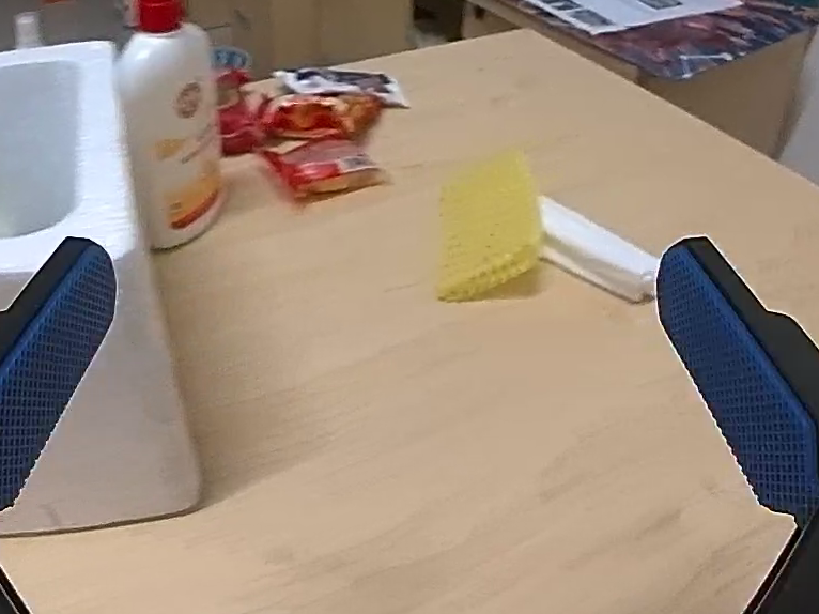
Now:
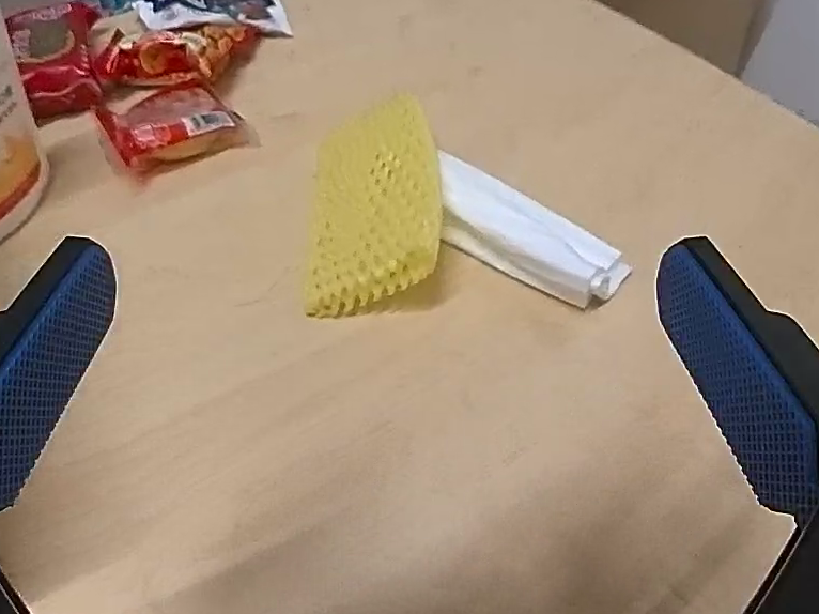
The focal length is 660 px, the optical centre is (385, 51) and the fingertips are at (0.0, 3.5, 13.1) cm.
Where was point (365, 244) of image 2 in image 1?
[486, 248]
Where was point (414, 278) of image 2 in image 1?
[520, 273]
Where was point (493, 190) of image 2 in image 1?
[576, 219]
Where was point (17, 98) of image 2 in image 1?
[215, 132]
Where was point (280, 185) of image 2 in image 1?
[413, 212]
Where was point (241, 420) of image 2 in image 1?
[392, 368]
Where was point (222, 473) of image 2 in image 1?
[377, 407]
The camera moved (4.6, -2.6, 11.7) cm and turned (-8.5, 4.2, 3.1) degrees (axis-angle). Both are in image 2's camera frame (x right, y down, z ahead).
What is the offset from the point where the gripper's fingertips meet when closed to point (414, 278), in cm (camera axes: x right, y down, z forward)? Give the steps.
In image 1: (520, 273)
Lens distortion: small
With the camera's turn undone = (520, 273) rotated by (8.5, -4.2, -3.1) degrees = (475, 161)
Shift in y = 161 - 278 = -117 px
Pixels from centre = 161 - 51 = 110 px
Depth = (focal length * move down - pixels from centre * move ahead) / shift = (660 * (-2.6) - 110 * 11.7) / (-117) = (-1716 - 1287) / (-117) = -3003 / (-117) = 25.7 cm
Right of the camera ~ 1.2 cm
Down from the camera ~ 9.2 cm
From the fingertips = (right, down, depth) - fingertips = (1.2, 9.2, 25.7) - (0.0, 3.5, 13.1) = (1.2, 5.7, 12.6) cm
Is that point where the fingertips would close? no
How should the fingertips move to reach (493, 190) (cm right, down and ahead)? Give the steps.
In image 1: (576, 219)
Lens distortion: too large to triangulate
Estimated depth ~ 31.4 cm
Right of the camera ~ 5.3 cm
Down from the camera ~ 6.8 cm
From the fingertips = (right, down, depth) - fingertips = (5.3, 6.8, 31.4) - (0.0, 3.5, 13.1) = (5.3, 3.3, 18.3) cm
Is that point where the fingertips would close? no
